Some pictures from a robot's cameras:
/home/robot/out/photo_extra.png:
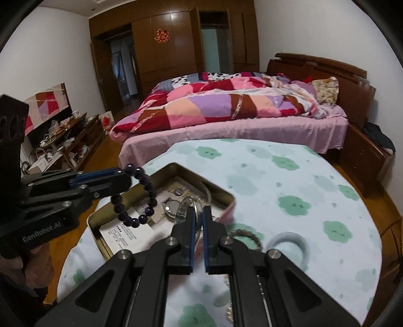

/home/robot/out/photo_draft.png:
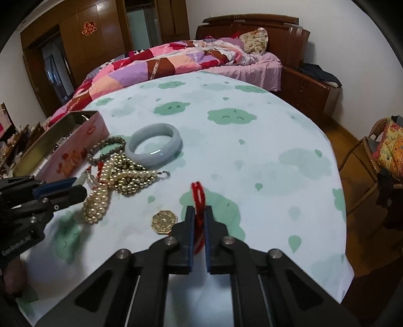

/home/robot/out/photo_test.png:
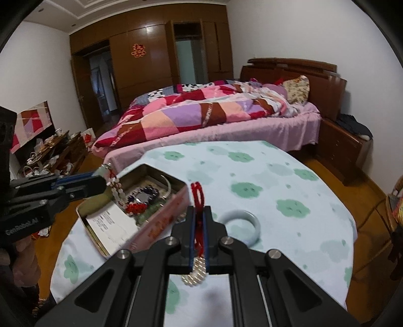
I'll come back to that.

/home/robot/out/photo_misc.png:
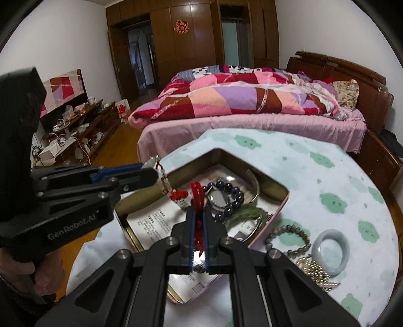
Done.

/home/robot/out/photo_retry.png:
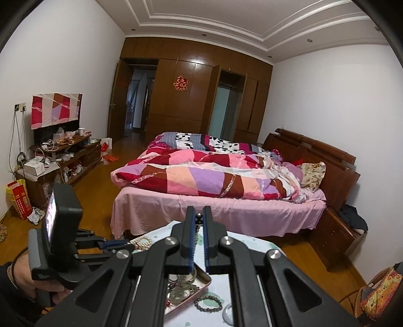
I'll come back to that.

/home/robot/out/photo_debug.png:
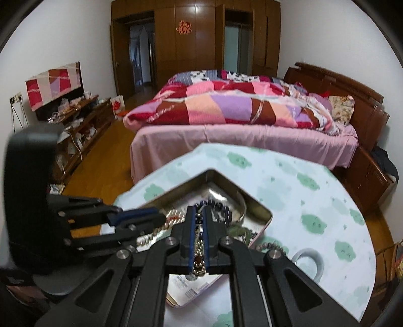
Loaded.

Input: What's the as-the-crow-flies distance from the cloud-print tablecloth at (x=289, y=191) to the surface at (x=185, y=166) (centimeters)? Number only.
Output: 24.6
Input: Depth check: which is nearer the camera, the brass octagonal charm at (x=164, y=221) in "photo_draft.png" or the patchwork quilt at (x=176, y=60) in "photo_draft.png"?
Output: brass octagonal charm
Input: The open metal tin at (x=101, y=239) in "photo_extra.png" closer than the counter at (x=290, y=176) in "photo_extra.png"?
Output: yes
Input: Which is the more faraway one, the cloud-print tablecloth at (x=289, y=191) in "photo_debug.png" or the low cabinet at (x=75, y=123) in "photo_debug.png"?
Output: low cabinet
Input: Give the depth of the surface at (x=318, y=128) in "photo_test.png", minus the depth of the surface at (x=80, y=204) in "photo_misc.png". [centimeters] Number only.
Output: 105.8
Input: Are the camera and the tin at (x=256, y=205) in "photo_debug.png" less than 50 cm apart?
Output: yes
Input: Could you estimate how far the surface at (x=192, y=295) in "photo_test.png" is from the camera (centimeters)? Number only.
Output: 16.2
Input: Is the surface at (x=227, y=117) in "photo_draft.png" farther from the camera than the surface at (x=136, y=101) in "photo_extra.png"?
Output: no
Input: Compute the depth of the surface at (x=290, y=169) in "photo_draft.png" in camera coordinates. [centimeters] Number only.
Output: 13.8
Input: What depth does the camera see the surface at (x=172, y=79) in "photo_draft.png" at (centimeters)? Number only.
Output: 34.5
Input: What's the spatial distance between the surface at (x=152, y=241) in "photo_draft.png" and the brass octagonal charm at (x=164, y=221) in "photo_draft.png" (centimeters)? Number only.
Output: 2.0
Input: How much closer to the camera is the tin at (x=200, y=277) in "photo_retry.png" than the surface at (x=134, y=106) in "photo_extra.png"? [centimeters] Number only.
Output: 303.1
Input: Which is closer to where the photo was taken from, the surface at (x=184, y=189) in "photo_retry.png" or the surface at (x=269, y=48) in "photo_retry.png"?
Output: surface at (x=184, y=189) in "photo_retry.png"
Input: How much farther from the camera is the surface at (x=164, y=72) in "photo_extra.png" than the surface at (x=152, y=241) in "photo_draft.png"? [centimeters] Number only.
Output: 253.0
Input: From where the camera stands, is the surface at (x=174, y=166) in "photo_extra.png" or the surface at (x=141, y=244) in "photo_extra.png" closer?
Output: surface at (x=141, y=244) in "photo_extra.png"
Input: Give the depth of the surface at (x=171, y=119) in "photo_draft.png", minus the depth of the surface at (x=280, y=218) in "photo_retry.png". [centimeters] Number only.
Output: -87.2
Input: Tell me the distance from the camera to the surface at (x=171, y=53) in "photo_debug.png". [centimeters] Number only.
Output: 236.3
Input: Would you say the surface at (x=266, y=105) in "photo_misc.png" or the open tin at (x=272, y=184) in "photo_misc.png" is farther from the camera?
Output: surface at (x=266, y=105) in "photo_misc.png"
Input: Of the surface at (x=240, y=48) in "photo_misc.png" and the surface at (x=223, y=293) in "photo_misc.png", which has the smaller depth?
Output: surface at (x=223, y=293) in "photo_misc.png"
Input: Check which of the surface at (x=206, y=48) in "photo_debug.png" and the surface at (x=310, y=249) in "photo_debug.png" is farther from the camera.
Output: surface at (x=206, y=48) in "photo_debug.png"
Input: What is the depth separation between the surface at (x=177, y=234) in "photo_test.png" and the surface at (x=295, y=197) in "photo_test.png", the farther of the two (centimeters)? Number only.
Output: 18.1
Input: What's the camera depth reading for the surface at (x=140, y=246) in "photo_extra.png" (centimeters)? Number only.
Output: 20.8
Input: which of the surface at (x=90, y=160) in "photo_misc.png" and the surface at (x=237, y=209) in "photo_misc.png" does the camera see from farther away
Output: surface at (x=90, y=160) in "photo_misc.png"
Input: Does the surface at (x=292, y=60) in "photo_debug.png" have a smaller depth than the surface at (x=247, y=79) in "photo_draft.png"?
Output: no
